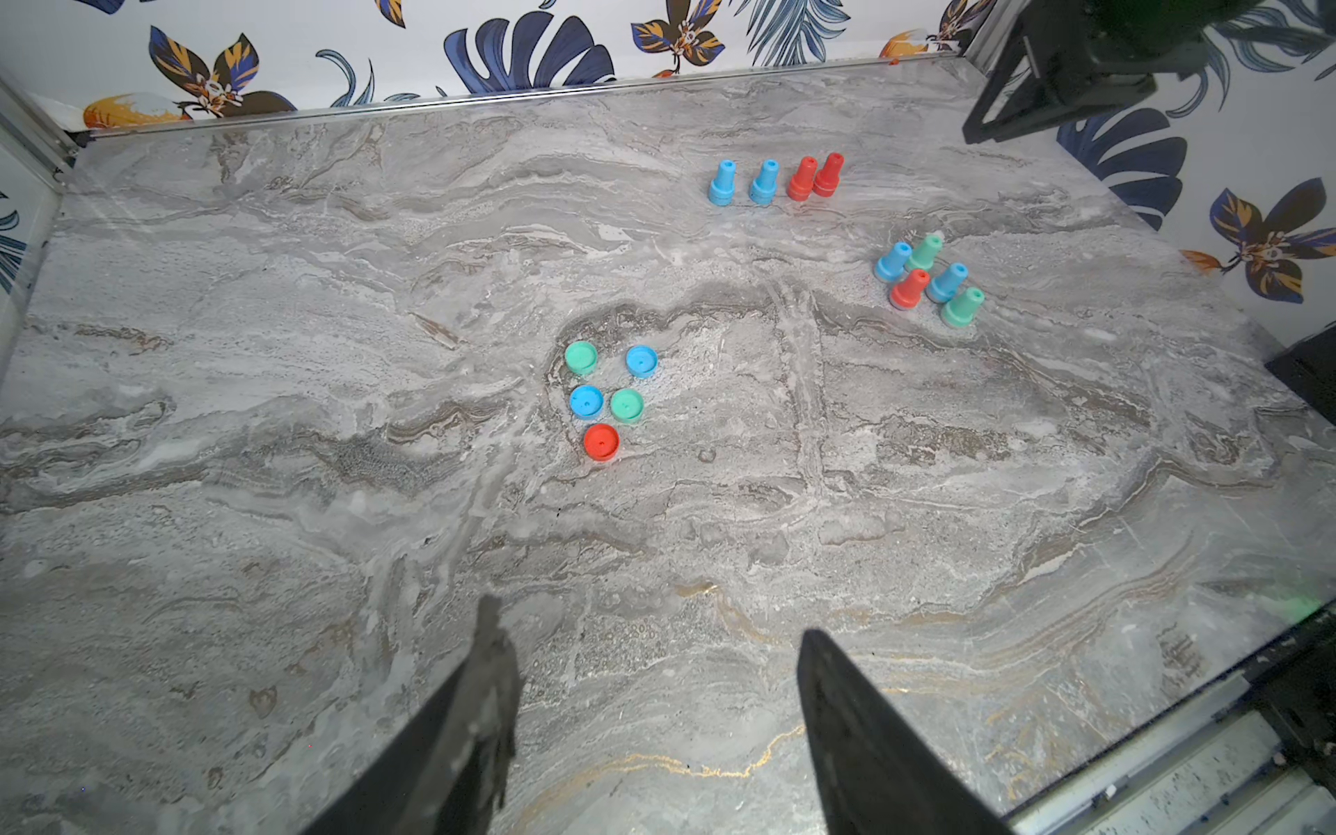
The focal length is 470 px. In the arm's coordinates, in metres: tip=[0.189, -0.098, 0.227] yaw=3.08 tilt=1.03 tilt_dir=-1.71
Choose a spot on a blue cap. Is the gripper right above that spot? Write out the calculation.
Blue cap: at (586, 398)
Going straight down, the gripper lands at: (615, 687)
Error right in the image ≈ -0.030 m
Error up in the image ≈ 0.184 m
Image right, in the arm's axes = (cos(yaw), sin(yaw)) = (cos(3.08), sin(3.08)) = (-0.998, 0.062)
Image up, in the arm's axes = (-sin(yaw), cos(yaw)) = (-0.062, -0.998)
Move = error right × image right + error up × image up = -0.030 × (-0.998, 0.062) + 0.184 × (-0.062, -0.998) = (0.019, -0.185) m
New position = tip + move = (0.189, -0.098) + (0.019, -0.185) = (0.208, -0.283) m
Distance to move = √(0.019² + (-0.185)²) = 0.186 m
Lined up (within 0.02 m)? 0.186 ≥ 0.02, so no
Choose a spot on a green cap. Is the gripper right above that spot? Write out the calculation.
Green cap: at (582, 355)
Going straight down, the gripper lands at: (615, 687)
Error right in the image ≈ -0.038 m
Error up in the image ≈ 0.223 m
Image right, in the arm's axes = (cos(yaw), sin(yaw)) = (cos(3.08), sin(3.08)) = (-0.998, 0.062)
Image up, in the arm's axes = (-sin(yaw), cos(yaw)) = (-0.062, -0.998)
Move = error right × image right + error up × image up = -0.038 × (-0.998, 0.062) + 0.223 × (-0.062, -0.998) = (0.024, -0.225) m
New position = tip + move = (0.189, -0.098) + (0.024, -0.225) = (0.213, -0.323) m
Distance to move = √(0.024² + (-0.225)²) = 0.226 m
Lined up (within 0.02 m)? 0.226 ≥ 0.02, so no
